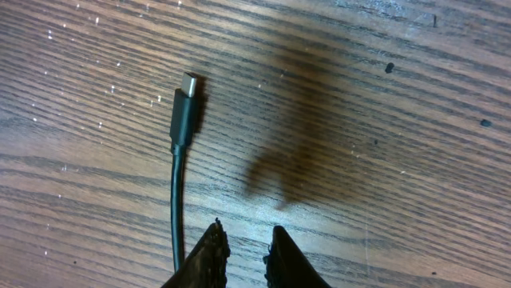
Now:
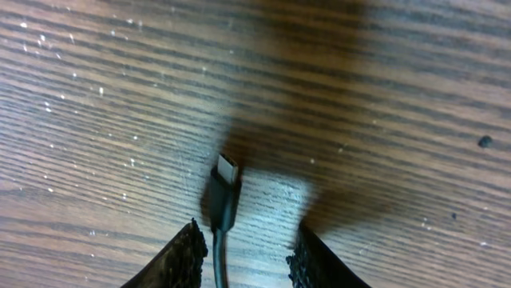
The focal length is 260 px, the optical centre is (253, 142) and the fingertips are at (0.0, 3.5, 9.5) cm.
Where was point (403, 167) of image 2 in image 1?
[331, 92]
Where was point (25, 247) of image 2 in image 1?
out of view
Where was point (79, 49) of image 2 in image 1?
out of view
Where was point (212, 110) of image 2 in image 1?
[183, 38]
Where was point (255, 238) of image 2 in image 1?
[210, 170]
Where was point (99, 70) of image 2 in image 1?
[98, 2]
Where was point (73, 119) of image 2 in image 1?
[69, 46]
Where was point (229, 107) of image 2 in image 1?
[196, 36]
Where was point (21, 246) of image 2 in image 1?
out of view
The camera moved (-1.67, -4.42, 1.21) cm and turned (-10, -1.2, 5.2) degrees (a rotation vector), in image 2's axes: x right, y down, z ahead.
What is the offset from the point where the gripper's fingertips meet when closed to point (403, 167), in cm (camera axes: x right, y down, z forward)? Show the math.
Match in image 1: (331, 92)
Lens distortion: small
Corrected for the turn = (331, 92) rotated by (10, 1.2, -5.2) degrees = (334, 35)
Disparity in y = 35 - 167 = -132 px
Pixels from centre = 35 - 142 = -107 px
Depth = (focal length * move down - pixels from centre * move ahead) / disparity = (260 * (-4.42) - (-107) * 1.21) / (-132) = (-1149.2 - (-129.47)) / (-132) = -1019.73 / (-132) = 7.7 cm
Right of the camera = (x - centre x) * depth / focal length = (403 - 253) * 7.7 / 260 = 4.4 cm
Down from the camera = (y - centre y) * depth / focal length = (167 - 142) * 7.7 / 260 = 0.7 cm
Offset = (right, down, depth) - fingertips = (4.4, 0.7, 7.7) - (0.0, 3.5, 9.5) = (4.4, -2.8, -1.8) cm
If I closed now, would that point be between the fingertips? no
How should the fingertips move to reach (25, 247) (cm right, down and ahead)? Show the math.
Match in image 1: out of view, so can't triangulate
Depth by eye: about 13.9 cm
Right of the camera = (x - centre x) * depth / focal length = (25 - 253) * 13.9 / 260 = -12.2 cm
Down from the camera = (y - centre y) * depth / focal length = (247 - 142) * 13.9 / 260 = 5.6 cm
Offset = (right, down, depth) - fingertips = (-12.2, 5.6, 13.9) - (0.0, 3.5, 9.5) = (-12.2, 2.1, 4.4) cm
If I closed now, would that point be between the fingertips? no
